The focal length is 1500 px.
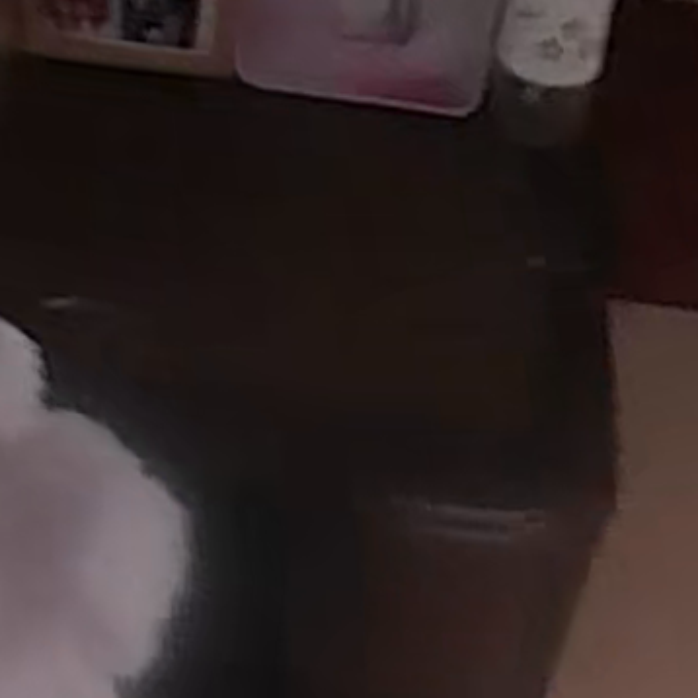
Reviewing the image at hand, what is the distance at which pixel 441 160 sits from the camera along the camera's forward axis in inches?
46.76

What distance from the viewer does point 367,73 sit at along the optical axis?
1181 millimetres

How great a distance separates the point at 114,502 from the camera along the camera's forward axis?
56.7 centimetres

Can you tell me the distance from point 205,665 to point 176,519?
69.2cm

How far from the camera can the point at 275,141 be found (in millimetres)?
1222

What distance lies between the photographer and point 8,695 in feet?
1.68

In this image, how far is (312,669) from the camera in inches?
48.08

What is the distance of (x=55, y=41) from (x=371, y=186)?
0.27 metres

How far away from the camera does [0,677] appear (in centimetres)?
51.3

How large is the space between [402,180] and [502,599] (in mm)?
340

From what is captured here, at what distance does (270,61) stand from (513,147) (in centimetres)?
20.5

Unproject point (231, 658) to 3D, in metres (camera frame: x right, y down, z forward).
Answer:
(-0.097, 0.254, 1.234)

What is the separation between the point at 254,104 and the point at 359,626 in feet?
1.41

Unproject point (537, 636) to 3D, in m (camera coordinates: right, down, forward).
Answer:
(0.146, 0.223, 1.156)

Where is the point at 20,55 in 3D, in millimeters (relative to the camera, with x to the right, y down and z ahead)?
(-253, -227, 1169)

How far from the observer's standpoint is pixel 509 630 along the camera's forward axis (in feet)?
3.81

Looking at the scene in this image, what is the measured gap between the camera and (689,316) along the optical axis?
2.01 meters

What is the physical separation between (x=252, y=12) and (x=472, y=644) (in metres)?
0.52
